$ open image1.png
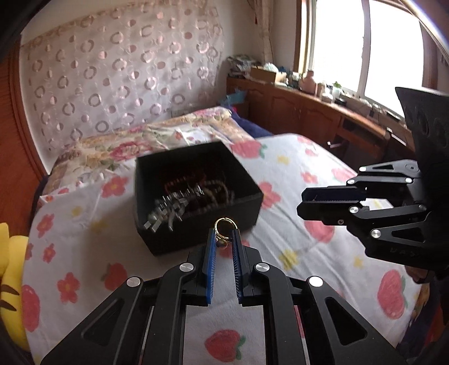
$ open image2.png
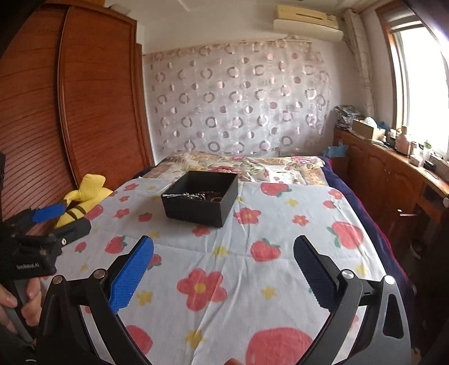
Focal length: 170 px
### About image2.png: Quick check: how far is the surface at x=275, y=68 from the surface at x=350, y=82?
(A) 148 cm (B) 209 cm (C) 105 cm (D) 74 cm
(C)

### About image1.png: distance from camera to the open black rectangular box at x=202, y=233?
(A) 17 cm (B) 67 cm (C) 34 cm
(A)

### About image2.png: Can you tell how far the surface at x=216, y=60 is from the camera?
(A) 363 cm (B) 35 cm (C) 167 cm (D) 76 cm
(C)

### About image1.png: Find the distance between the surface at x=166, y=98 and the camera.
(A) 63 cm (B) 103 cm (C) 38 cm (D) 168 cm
(D)

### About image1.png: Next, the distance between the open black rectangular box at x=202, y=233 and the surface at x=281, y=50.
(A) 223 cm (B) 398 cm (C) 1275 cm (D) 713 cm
(A)

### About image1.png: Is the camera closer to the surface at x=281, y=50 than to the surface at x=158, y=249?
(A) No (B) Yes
(A)

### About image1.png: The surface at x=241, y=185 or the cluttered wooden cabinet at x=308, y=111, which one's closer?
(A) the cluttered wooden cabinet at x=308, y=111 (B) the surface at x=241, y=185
(B)

